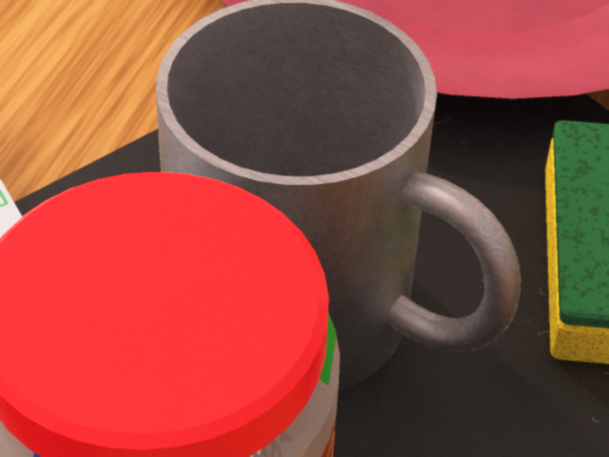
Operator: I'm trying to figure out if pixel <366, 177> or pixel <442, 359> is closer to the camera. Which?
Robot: pixel <366, 177>
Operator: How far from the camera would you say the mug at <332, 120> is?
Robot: ~46 cm
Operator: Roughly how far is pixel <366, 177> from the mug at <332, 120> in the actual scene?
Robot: ~8 cm
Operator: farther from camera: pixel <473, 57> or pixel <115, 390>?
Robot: pixel <473, 57>
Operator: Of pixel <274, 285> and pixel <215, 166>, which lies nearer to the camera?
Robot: pixel <274, 285>
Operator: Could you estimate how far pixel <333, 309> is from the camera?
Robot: ~42 cm
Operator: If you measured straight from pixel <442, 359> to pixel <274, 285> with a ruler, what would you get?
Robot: ~19 cm
